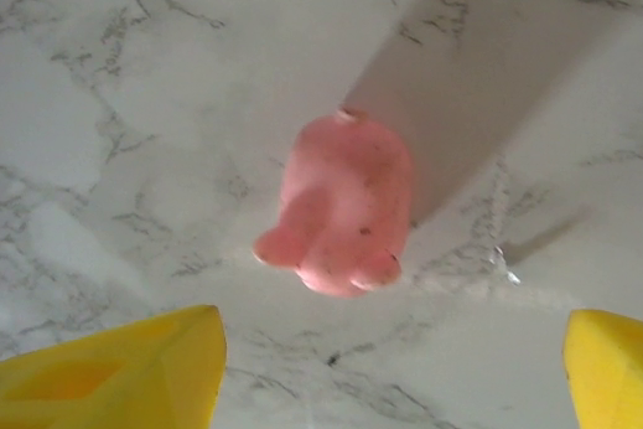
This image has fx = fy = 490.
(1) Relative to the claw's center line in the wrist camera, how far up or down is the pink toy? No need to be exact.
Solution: up: 10mm
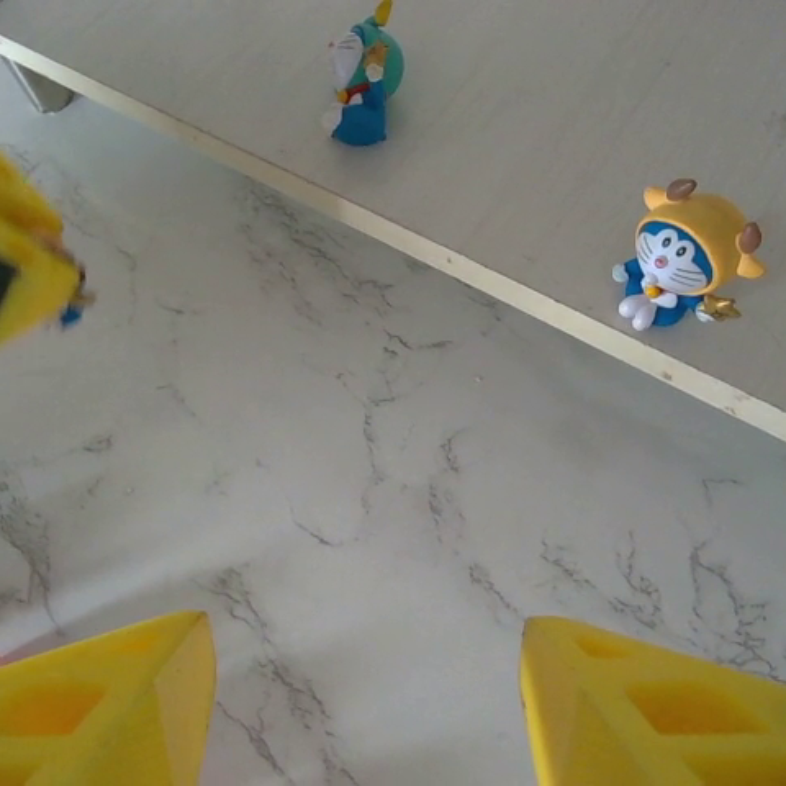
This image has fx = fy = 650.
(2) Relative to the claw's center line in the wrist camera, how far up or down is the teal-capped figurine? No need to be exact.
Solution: up: 87mm
